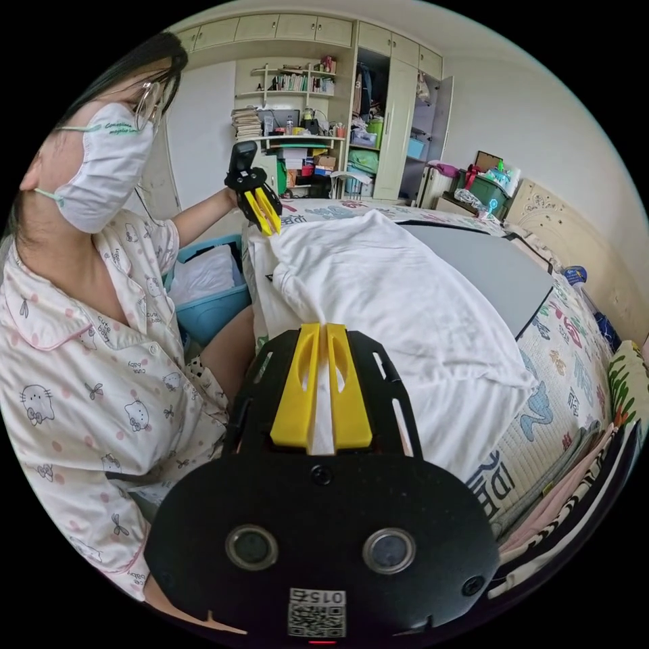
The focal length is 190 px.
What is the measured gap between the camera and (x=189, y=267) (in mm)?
1373

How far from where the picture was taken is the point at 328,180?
3375 mm

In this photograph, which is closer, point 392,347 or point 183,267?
point 392,347

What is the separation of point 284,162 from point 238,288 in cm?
404.4

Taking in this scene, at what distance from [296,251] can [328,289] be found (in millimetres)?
243

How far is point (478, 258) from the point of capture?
2.564 feet

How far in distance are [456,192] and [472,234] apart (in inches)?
102.21

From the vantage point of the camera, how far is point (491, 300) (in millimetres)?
542

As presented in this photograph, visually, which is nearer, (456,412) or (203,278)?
(456,412)

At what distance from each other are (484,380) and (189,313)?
1.531 metres

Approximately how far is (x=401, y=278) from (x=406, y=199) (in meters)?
5.345

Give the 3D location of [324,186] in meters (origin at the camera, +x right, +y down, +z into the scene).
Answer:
(0.076, -3.140, 3.539)

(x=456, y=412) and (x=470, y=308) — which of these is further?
(x=470, y=308)

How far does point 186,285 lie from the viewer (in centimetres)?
123.6

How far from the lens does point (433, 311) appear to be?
1.554 feet

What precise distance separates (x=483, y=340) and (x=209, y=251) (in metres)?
2.028

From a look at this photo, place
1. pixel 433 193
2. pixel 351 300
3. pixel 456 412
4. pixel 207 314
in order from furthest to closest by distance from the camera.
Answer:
pixel 433 193
pixel 207 314
pixel 351 300
pixel 456 412

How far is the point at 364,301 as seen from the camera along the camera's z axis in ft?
1.586

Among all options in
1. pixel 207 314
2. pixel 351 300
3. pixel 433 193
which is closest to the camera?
pixel 351 300

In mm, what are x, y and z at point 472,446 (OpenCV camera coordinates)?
(310, 240, 276)

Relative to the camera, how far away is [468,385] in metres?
0.345

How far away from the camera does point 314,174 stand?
352.2 centimetres

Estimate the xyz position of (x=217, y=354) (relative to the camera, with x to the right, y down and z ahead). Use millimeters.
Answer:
(-544, 130, 910)
